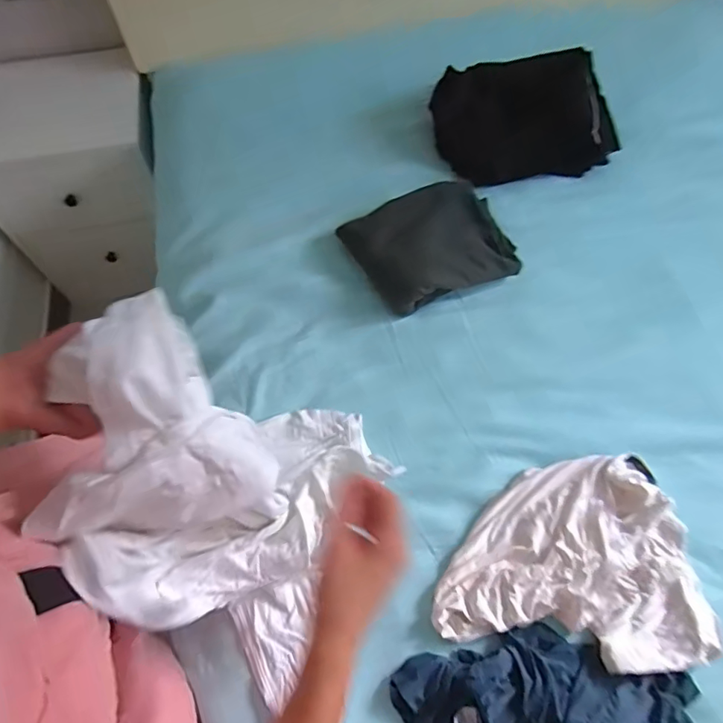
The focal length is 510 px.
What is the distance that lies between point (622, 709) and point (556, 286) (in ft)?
2.008

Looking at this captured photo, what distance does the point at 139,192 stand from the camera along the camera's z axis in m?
1.159

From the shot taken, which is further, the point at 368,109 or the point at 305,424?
the point at 368,109

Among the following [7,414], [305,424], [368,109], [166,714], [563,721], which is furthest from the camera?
[368,109]

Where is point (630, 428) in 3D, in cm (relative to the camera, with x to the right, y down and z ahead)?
(39.7, 9.9, 75.2)

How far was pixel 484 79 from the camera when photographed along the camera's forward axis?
1.001 meters

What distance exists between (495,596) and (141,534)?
17.20 inches

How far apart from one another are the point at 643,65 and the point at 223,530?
1.228 m

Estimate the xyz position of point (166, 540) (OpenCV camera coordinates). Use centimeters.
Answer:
(-16.1, 14.7, 42.1)

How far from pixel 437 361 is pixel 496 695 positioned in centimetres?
44.8

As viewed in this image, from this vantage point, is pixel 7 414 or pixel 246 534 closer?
pixel 7 414

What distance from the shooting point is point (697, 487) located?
2.324 feet

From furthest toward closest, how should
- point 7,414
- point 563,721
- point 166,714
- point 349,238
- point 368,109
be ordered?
point 368,109, point 349,238, point 563,721, point 166,714, point 7,414

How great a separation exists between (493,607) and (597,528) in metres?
0.171

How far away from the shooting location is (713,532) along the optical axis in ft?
2.239

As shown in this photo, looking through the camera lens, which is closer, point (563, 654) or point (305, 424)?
point (563, 654)

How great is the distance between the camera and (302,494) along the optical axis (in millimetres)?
607

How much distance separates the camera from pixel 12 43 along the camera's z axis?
43.25 inches

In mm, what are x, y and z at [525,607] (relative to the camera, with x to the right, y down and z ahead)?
(201, 302, 627)

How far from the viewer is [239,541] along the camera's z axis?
585 millimetres

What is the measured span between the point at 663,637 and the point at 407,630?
0.307 m

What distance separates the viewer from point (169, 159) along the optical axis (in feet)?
3.602

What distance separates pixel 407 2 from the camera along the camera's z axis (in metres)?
1.409
